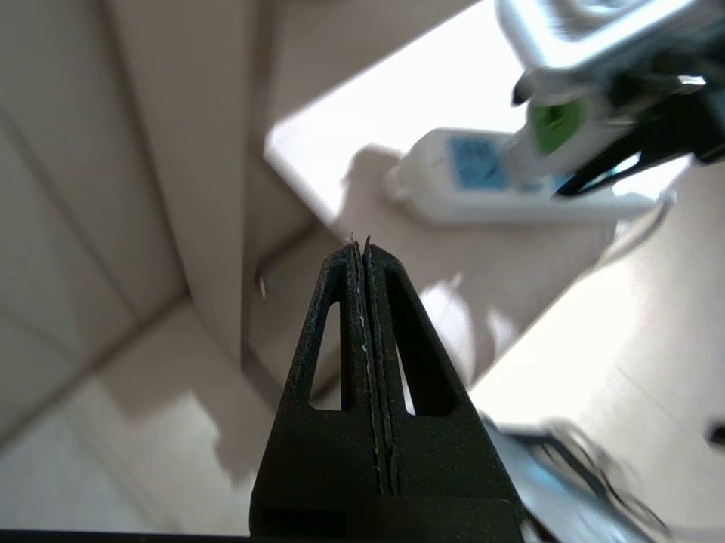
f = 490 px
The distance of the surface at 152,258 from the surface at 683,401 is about 1280 millimeters.
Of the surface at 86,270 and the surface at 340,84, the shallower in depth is the surface at 340,84.
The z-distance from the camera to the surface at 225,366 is 937 millimeters.
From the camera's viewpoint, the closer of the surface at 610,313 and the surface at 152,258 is the surface at 152,258.
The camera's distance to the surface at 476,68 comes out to 384 millimeters.
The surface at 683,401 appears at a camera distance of 1278 millimeters.
